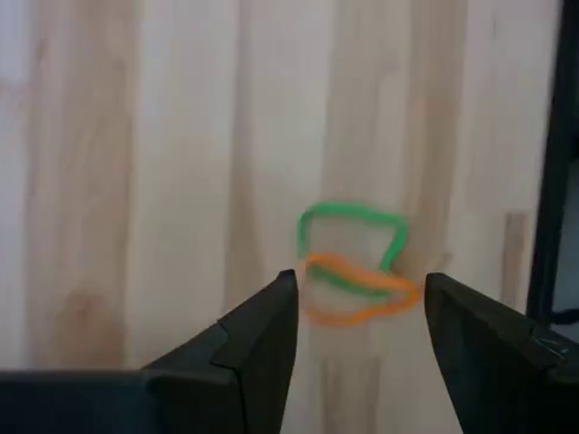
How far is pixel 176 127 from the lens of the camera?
19.0cm

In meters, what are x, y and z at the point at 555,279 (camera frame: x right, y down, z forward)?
(0.172, 0.040, 0.236)

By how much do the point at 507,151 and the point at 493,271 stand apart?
74mm

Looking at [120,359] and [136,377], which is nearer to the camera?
[136,377]

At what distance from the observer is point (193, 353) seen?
0.209ft

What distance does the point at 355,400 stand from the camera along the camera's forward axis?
0.719ft

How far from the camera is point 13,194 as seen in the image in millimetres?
182

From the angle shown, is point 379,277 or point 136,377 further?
point 379,277

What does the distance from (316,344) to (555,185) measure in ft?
0.583

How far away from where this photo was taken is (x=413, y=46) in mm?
207

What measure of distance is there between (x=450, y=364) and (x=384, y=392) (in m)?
0.153

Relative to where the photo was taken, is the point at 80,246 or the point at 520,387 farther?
the point at 80,246

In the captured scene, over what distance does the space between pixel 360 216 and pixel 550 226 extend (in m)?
0.129

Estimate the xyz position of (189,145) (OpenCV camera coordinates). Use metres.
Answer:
(-0.047, -0.034, 0.192)

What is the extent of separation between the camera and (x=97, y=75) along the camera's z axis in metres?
0.183

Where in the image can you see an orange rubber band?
[354, 299]

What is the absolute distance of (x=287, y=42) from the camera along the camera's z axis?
0.196m

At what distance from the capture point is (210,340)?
68mm

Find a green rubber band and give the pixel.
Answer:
(352, 229)
